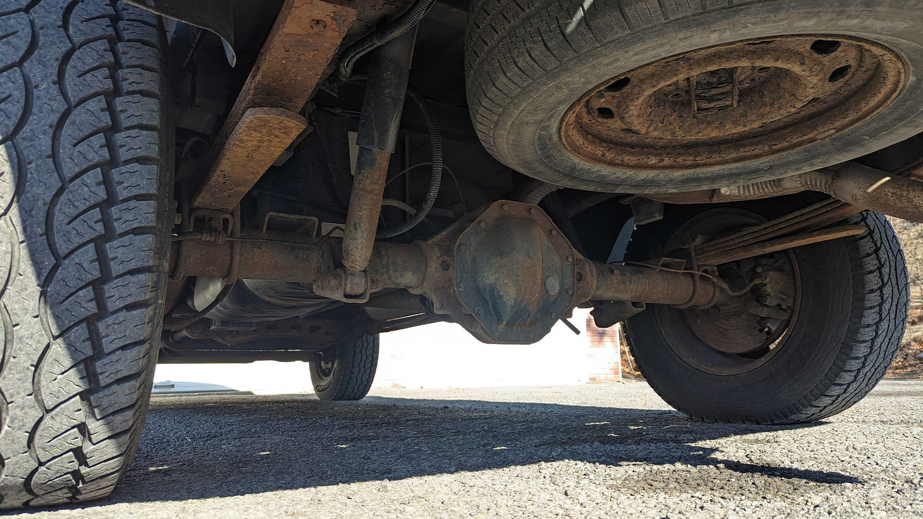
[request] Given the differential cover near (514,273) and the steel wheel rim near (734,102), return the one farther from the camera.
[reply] The differential cover
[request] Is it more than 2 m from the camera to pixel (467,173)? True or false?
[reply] False
